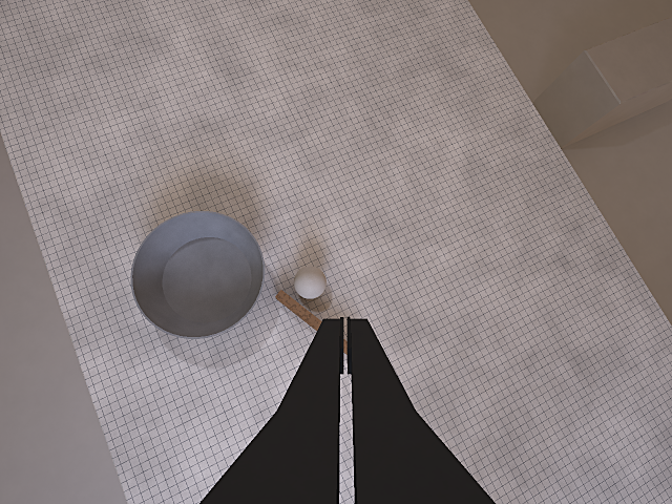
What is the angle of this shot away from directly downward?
approx. 15 degrees
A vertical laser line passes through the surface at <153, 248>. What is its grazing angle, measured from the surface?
approx. 22 degrees
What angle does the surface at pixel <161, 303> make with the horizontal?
approx. 62 degrees
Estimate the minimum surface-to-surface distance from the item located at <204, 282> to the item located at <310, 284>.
approx. 3.9 cm
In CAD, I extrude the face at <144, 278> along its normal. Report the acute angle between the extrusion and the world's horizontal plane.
approx. 22 degrees
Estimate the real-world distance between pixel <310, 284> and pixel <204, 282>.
approx. 13.1 cm
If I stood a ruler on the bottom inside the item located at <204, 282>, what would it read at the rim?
approx. 4.3 cm
